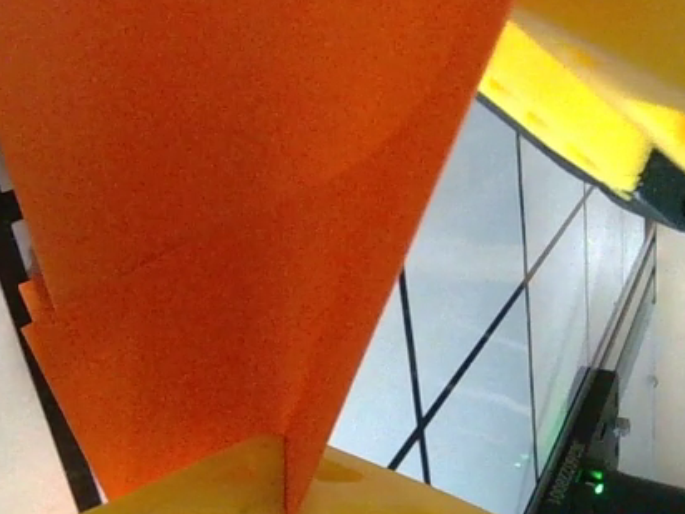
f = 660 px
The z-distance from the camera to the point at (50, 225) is 3 in.
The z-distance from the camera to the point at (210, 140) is 3 in.
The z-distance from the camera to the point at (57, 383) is 3 in.
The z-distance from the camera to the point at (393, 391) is 7 in.
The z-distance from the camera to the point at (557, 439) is 13 in.
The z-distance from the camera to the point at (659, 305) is 24 in.
